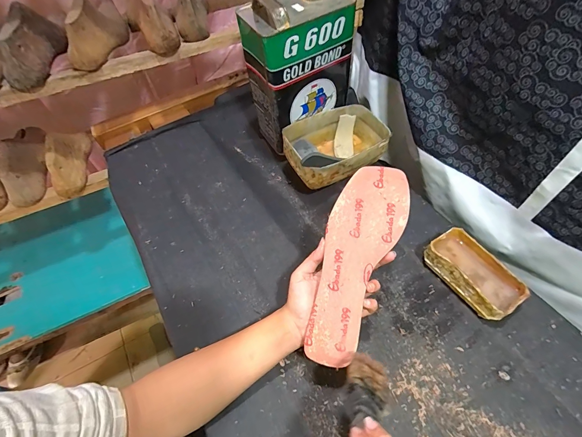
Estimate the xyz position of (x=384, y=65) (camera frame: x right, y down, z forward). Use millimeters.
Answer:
(225, -369, 729)

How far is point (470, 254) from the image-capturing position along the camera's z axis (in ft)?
1.490

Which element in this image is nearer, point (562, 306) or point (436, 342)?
point (436, 342)

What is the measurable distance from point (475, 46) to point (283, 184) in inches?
16.16

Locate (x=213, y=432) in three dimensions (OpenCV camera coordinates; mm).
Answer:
(-90, 249, 353)

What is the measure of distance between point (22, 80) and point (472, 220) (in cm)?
83.3

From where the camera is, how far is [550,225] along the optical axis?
1.749 feet

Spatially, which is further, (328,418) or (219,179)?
(219,179)

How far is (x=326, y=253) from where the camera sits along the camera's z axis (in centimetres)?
35.7

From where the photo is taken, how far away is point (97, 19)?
516 millimetres

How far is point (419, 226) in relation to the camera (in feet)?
1.647

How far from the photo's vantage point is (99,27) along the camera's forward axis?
1.687 feet

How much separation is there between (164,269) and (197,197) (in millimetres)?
150

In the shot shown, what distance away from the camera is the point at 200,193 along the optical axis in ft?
1.862

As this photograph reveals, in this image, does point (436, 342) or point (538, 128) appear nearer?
point (436, 342)

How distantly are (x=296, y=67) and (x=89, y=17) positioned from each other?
348mm

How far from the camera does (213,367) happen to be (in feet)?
1.128

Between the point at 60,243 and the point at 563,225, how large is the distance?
1122 mm

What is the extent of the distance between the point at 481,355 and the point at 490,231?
12.27 inches

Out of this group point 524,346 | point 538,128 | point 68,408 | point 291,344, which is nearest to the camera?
point 68,408

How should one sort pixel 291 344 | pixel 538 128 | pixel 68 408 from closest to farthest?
pixel 68 408 < pixel 291 344 < pixel 538 128

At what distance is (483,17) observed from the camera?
0.486 metres

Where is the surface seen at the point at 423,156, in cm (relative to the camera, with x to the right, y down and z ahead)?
(29.1, -13.5, 66.4)
